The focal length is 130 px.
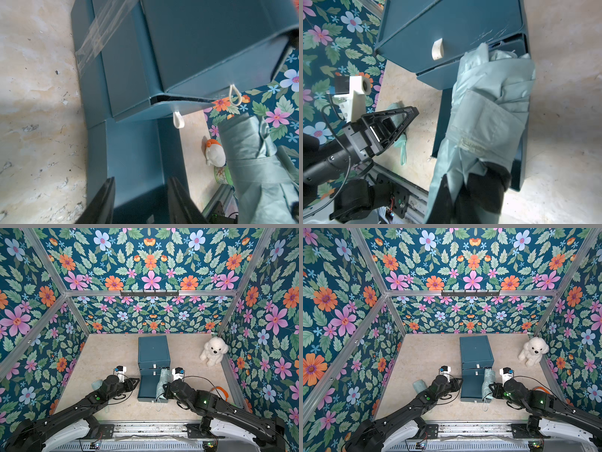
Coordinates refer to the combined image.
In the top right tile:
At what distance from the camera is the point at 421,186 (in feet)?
1.20

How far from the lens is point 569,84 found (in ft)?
0.74

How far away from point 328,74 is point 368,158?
1.907 feet

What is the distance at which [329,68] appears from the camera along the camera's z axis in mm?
532

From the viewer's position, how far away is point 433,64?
0.702 ft

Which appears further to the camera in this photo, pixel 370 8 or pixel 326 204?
pixel 370 8

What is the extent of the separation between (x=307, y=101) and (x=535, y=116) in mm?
784

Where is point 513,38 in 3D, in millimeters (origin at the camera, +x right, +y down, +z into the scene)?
(76, -86, 158)

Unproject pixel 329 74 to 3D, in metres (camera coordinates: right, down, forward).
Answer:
(-0.547, -0.157, 0.536)

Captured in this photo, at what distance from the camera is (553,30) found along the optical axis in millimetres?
257

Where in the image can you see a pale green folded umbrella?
[487,109]

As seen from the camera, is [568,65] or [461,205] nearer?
[461,205]

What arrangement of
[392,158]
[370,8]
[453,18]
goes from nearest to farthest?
[453,18] → [392,158] → [370,8]

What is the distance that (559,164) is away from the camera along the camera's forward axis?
0.21 metres

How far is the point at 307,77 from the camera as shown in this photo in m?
0.48

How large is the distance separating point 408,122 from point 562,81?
0.29m

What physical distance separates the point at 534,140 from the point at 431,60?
0.753ft

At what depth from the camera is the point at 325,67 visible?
523 mm
